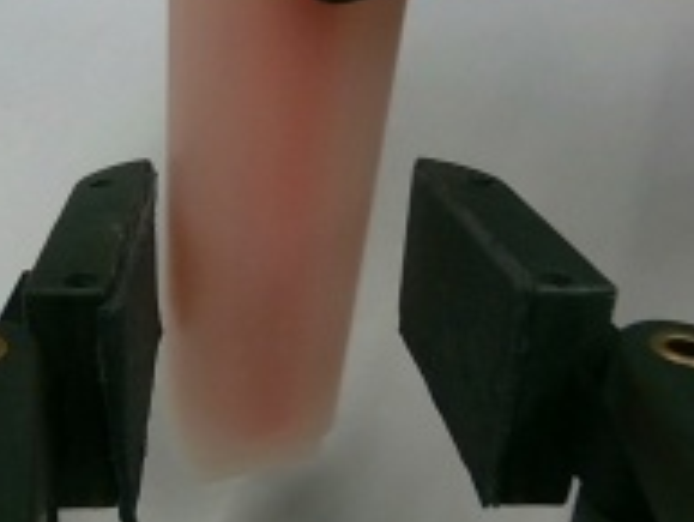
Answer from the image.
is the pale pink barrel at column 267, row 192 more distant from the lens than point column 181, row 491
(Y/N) N
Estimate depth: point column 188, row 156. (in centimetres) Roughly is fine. 9
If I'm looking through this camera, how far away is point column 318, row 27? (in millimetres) 79
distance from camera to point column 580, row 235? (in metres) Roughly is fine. 0.19
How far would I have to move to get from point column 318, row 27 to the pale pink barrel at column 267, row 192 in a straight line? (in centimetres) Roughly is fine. 2
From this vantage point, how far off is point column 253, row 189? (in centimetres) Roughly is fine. 9
